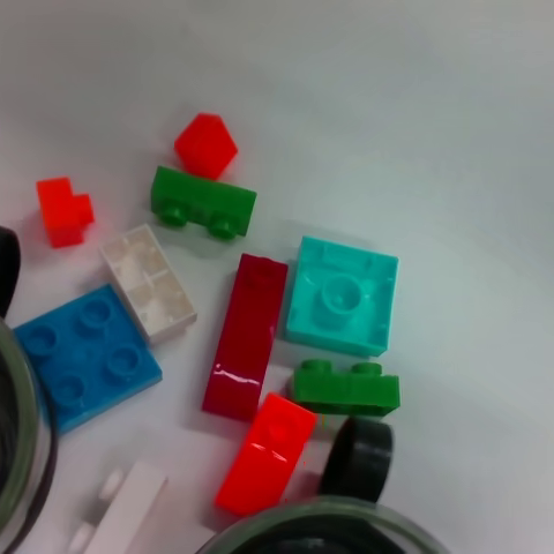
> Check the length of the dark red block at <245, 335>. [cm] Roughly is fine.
Best guess, 5cm.
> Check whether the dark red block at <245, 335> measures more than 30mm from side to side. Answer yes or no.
No
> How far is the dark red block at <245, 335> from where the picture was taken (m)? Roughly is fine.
0.21m or so.
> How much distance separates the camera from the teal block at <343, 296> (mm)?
The camera is 218mm from the teal block at <343, 296>.
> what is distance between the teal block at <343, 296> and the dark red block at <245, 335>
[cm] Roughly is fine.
Close to 3cm.
